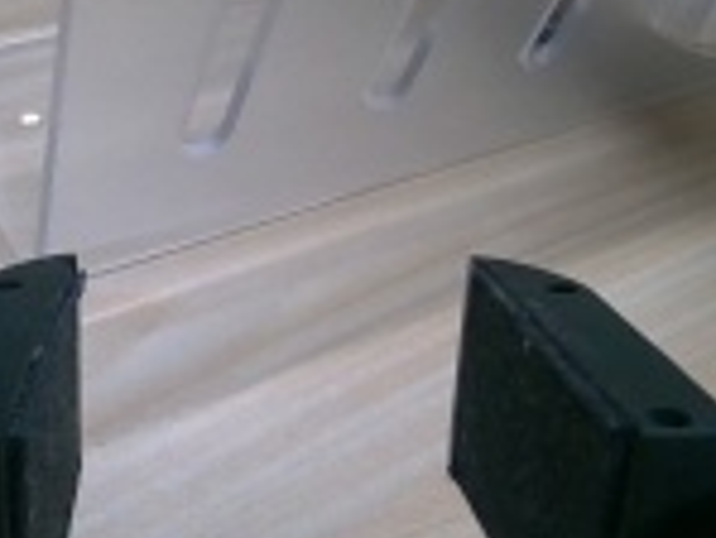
The camera's distance to the spot at pixel column 79, row 535 comes out to 15 cm.
From the viewpoint of this photo, the spot at pixel column 391, row 458 is 18 cm away.
Out of the spot at pixel column 555, row 420 and the spot at pixel column 271, row 156, the one further from the camera is the spot at pixel column 271, row 156.
Looking through the camera, the spot at pixel column 343, row 429 is about 18 cm away.
The camera's distance to the spot at pixel column 309, row 333 comes out to 19 cm.
From the look of it, the spot at pixel column 103, row 98 is 15 cm from the camera.
